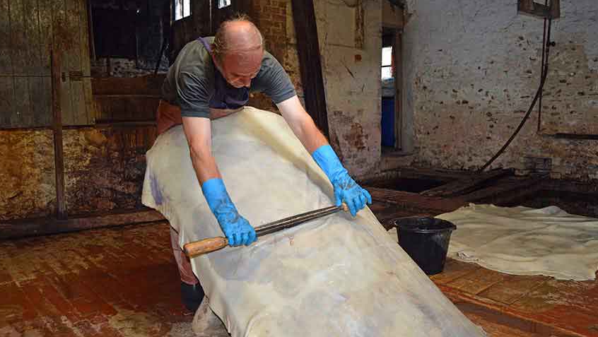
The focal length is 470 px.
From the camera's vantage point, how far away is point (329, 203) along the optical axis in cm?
247

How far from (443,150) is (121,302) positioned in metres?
7.55

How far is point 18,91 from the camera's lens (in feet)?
15.8

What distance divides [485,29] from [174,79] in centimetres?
753

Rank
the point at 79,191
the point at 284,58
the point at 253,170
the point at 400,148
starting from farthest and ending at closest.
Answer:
1. the point at 400,148
2. the point at 284,58
3. the point at 79,191
4. the point at 253,170

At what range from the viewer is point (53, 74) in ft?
15.9

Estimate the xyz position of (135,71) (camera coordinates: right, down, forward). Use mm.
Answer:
(-4424, -2619, 12784)

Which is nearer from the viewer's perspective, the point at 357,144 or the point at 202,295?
the point at 202,295

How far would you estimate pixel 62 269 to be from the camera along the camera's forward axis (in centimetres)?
374

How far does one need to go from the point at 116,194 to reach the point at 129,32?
28.3ft

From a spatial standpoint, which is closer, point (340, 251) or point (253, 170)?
point (340, 251)

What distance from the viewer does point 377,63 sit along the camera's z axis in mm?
8315

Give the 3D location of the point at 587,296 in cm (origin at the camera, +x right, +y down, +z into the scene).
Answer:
(190, 85, 315)

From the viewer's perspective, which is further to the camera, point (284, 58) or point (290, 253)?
point (284, 58)

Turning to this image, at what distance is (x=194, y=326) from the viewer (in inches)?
103

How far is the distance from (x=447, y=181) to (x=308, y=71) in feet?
10.4

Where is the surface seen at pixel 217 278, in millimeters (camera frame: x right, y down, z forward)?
(-359, 482, 2086)

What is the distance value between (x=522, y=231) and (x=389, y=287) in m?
3.01

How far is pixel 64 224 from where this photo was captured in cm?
479

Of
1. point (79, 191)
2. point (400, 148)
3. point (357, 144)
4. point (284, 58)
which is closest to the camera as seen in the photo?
point (79, 191)

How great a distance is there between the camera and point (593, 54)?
7.42 meters

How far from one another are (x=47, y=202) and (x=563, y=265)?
493 centimetres

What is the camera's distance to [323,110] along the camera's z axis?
7.21 meters
